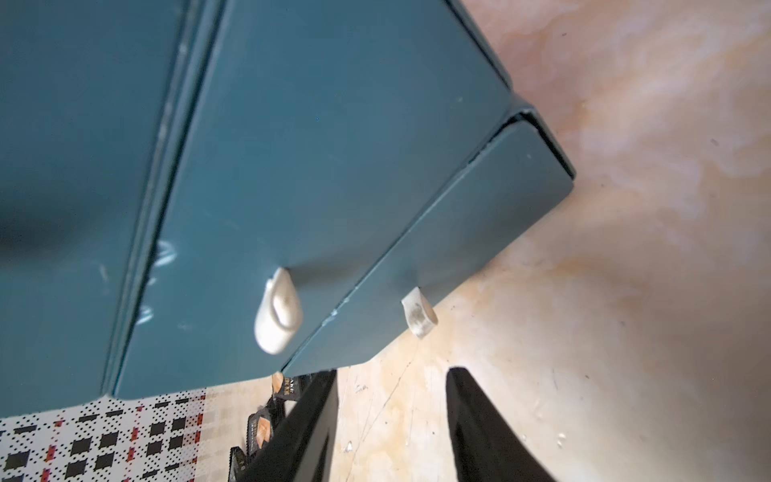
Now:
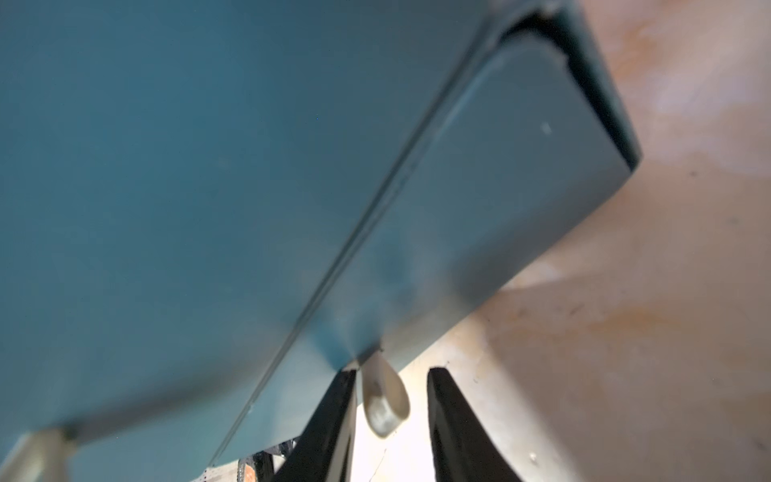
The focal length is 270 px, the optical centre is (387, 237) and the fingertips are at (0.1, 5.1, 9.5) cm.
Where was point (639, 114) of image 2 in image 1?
[574, 148]
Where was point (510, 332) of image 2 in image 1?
[498, 280]
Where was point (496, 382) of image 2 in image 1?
[487, 314]
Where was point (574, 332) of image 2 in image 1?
[536, 276]
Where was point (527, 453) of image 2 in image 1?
[505, 355]
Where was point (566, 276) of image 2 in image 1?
[534, 244]
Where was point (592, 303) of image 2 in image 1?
[548, 258]
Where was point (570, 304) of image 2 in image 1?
[536, 260]
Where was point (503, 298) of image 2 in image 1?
[495, 260]
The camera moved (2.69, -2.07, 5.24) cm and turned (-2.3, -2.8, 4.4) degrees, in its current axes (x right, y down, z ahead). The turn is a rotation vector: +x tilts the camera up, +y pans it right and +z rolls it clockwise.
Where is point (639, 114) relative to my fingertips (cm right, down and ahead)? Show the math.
In image 1: (574, 148)
Lens distortion: small
With the camera's turn undone = (574, 148) rotated by (2.3, 2.8, -4.4) degrees = (589, 117)
Parallax in x = 589 − 639 = -50 px
Pixels from centre = 589 − 387 = 202 px
Depth = (focal length × move right − pixels from centre × move ahead) ÷ parallax = (270 × 2.69 − 202 × 5.24) ÷ (-50) = (726.3 − 1058.48) ÷ (-50) = -332.18 ÷ (-50) = 6.6 cm
Right of the camera ≈ 6.2 cm
Down from the camera ≈ -2.8 cm
From the fingertips = (right, down, depth) − fingertips = (6.2, -2.8, 6.6) − (0.1, 5.1, 9.5) = (6.1, -7.9, -2.9) cm
Is that point where the fingertips would close? no
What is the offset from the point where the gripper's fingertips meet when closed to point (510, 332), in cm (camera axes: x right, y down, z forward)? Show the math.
In image 1: (498, 280)
Lens distortion: small
With the camera's turn undone = (498, 280) rotated by (2.3, 2.8, -4.4) degrees = (516, 261)
Parallax in y = 261 − 332 = -71 px
Pixels from centre = 261 − 237 = 24 px
Depth = (focal length × move down − pixels from centre × move ahead) ÷ parallax = (270 × (-2.07) − 24 × 5.24) ÷ (-71) = (-558.9 − 125.76) ÷ (-71) = -684.66 ÷ (-71) = 9.6 cm
Right of the camera ≈ 4.4 cm
Down from the camera ≈ 3.2 cm
From the fingertips = (right, down, depth) − fingertips = (4.4, 3.2, 9.6) − (0.1, 5.1, 9.5) = (4.3, -1.9, 0.1) cm
Is that point where the fingertips would close? maybe
